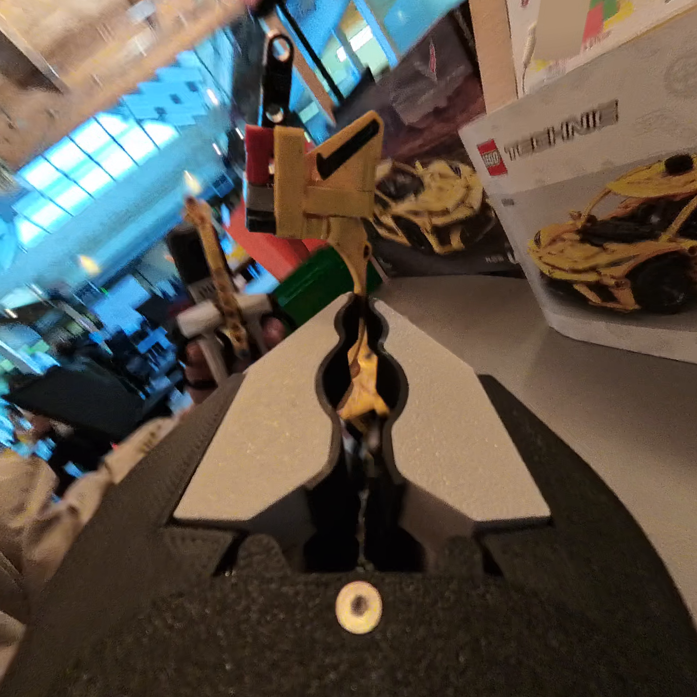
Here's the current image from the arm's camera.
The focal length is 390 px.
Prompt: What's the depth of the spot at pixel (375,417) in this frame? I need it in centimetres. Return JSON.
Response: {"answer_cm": 33.5}

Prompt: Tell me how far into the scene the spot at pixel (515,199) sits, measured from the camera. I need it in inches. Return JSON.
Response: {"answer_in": 10.6}

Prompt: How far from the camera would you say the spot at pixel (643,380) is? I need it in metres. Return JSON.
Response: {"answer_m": 0.252}

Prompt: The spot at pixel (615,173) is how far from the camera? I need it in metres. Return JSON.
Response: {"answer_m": 0.202}

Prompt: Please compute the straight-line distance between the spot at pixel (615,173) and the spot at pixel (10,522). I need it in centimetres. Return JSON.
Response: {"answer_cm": 60.0}

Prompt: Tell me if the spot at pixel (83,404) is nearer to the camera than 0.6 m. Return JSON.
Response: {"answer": false}

